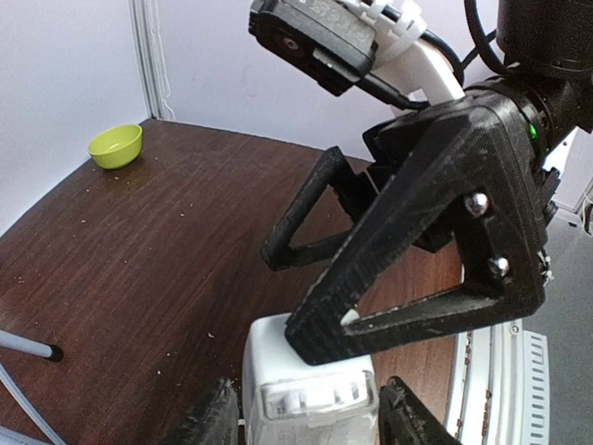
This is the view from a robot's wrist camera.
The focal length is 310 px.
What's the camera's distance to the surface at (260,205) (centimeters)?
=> Its depth is about 44.3 cm.
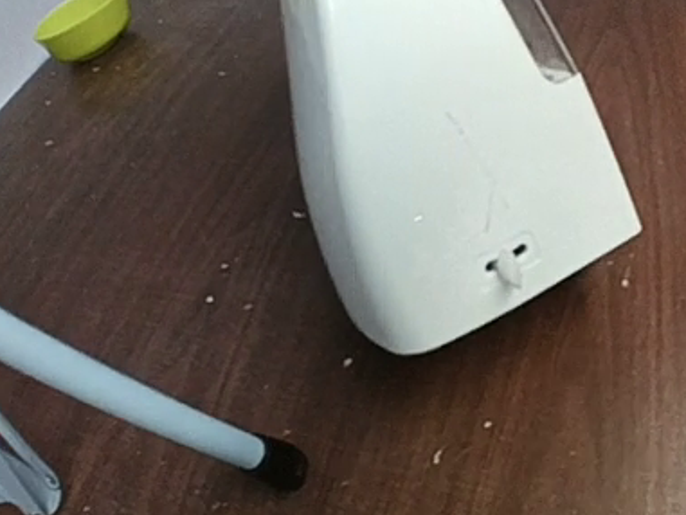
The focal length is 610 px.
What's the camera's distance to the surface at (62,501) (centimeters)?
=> Its depth is about 26.2 cm.
